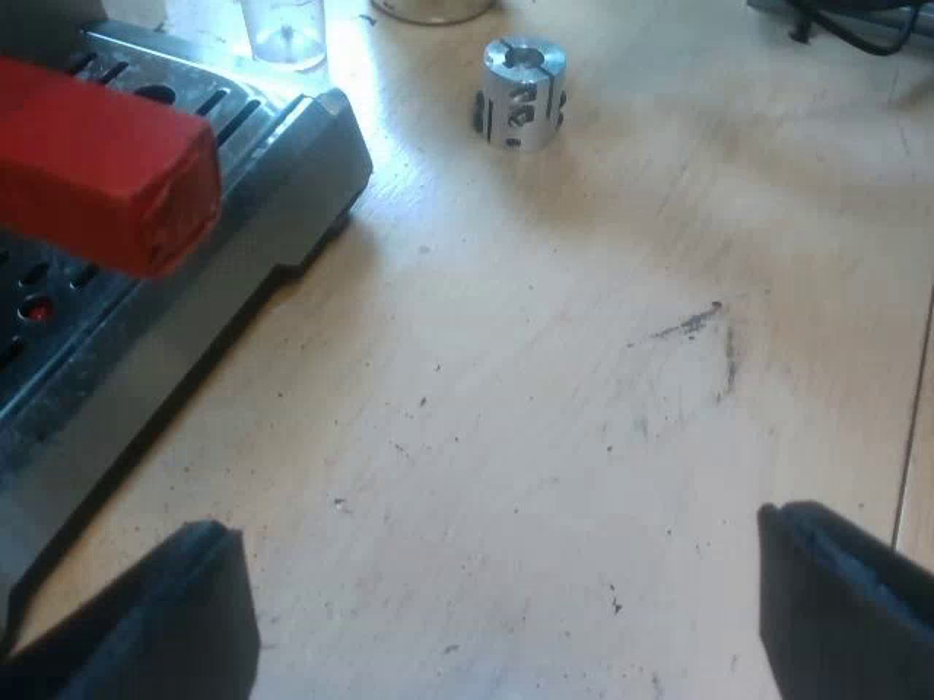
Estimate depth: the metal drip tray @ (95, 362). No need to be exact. 0.28 metres
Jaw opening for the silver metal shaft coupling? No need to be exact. 0.04 metres
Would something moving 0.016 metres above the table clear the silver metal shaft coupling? no
